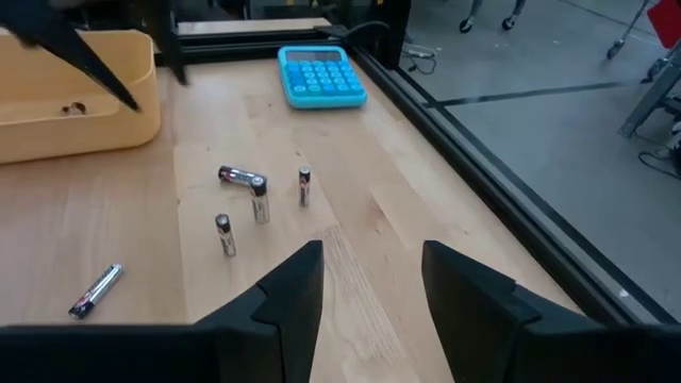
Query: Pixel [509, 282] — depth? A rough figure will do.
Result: Close to 8 cm.
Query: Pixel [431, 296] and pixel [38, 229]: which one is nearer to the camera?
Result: Pixel [431, 296], I think.
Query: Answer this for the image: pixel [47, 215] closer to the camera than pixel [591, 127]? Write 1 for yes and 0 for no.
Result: 1
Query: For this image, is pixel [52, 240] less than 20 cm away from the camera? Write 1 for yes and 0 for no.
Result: 0
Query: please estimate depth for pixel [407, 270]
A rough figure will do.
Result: Roughly 29 cm.
